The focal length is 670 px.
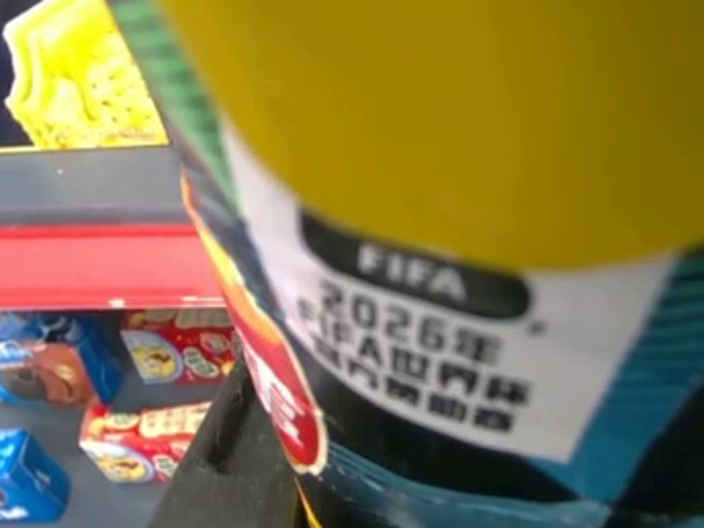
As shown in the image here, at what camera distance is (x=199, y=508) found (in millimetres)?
78

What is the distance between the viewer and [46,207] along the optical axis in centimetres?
32.3

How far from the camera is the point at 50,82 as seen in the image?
326 millimetres

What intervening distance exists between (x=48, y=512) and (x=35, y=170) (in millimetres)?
414

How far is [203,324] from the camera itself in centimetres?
65.3

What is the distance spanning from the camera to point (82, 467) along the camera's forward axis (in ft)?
2.178

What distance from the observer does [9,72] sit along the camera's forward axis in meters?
0.322

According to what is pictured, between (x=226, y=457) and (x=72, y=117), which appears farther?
(x=72, y=117)

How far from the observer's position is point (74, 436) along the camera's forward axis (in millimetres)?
684

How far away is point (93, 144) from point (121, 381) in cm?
41.8

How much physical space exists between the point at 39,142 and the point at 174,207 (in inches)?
3.41

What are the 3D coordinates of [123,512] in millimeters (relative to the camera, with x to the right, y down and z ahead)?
(-215, 236, 637)

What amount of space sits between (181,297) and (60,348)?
38.7 centimetres

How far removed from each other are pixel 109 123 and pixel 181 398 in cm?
42.0

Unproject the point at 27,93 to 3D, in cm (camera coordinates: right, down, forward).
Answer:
(-15.1, -7.9, 33.0)

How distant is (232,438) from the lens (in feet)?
0.290

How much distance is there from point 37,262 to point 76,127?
70 millimetres

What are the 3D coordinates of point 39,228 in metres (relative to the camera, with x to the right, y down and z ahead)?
(-0.142, -0.016, 0.319)

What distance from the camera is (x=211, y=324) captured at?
0.653 metres
